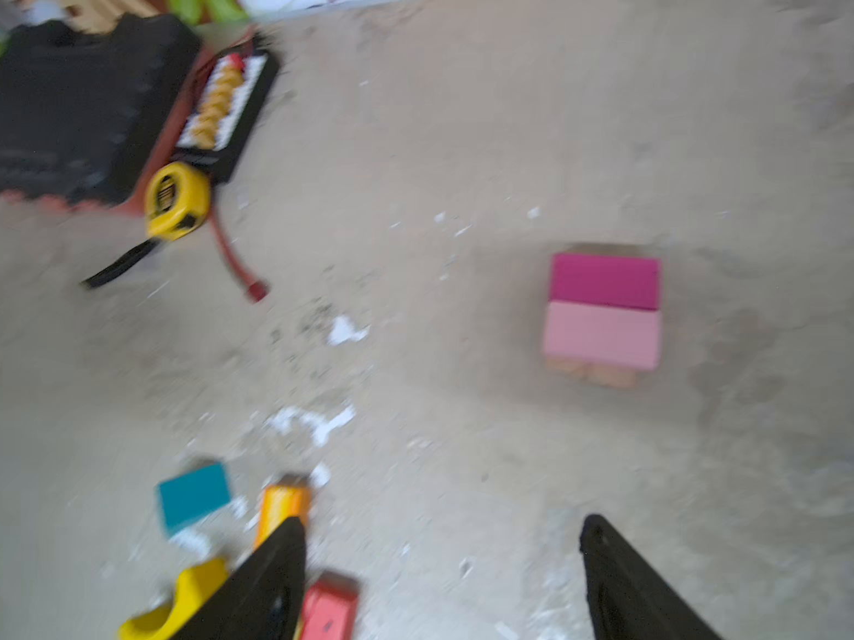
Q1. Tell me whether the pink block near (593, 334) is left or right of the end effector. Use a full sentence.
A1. To reach the pink block near (593, 334), the hand has to go right.

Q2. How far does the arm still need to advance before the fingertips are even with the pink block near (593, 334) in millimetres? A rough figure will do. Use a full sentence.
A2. Measured along the approach axis, the fingertips are short of the pink block near (593, 334) by 123 mm.

